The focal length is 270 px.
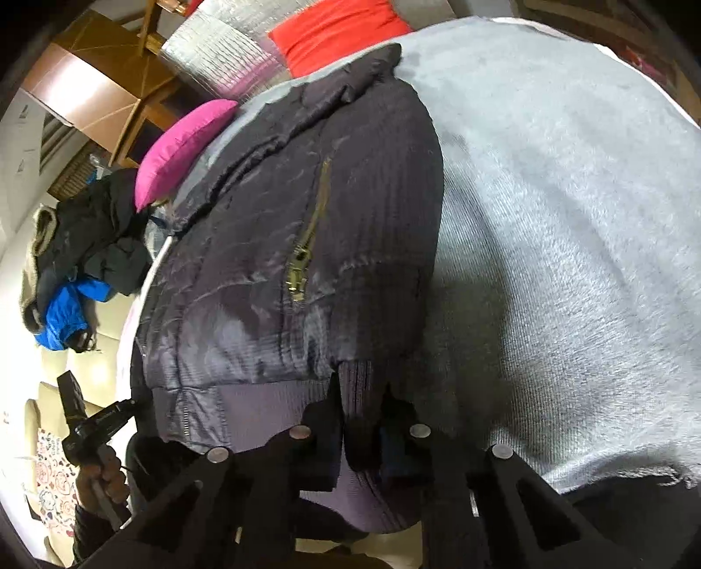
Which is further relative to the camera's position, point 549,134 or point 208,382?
point 208,382

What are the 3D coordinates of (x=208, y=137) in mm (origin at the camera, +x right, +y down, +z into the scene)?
(-399, -464, 542)

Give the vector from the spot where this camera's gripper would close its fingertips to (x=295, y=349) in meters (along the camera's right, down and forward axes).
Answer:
(-0.031, -0.017, 0.000)

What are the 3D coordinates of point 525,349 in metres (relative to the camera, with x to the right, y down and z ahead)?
(0.072, 0.017, 0.097)

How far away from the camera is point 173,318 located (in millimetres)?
230

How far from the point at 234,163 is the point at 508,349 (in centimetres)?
41.4

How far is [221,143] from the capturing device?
0.55 m

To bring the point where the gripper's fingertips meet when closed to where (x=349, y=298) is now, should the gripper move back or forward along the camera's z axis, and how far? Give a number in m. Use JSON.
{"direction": "back", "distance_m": 0.024}

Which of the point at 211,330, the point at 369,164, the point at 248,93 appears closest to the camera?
the point at 369,164

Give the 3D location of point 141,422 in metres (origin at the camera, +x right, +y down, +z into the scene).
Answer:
(-0.321, 0.170, 0.281)

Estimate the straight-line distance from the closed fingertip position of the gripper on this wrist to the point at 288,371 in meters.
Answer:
0.04

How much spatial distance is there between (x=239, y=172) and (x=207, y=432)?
0.34 metres

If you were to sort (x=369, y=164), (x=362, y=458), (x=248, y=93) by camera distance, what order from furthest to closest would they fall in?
(x=248, y=93)
(x=369, y=164)
(x=362, y=458)

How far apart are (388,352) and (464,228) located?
8.1cm

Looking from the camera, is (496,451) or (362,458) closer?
(496,451)

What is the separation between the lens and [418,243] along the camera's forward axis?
0.376ft

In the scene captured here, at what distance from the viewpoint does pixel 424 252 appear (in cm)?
11.4

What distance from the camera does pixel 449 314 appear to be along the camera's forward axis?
0.12 m

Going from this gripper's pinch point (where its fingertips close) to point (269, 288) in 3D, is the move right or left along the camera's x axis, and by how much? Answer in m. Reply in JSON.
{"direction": "left", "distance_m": 0.054}

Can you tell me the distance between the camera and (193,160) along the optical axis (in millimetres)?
592

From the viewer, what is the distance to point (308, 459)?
7.3 centimetres

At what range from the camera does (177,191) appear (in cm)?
64.1

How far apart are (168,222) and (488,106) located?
91.5 centimetres

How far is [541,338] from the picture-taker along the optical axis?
94mm

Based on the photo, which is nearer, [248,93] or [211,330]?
[211,330]

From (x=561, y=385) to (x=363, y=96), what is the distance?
11.99 inches

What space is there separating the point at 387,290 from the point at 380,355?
0.083 ft
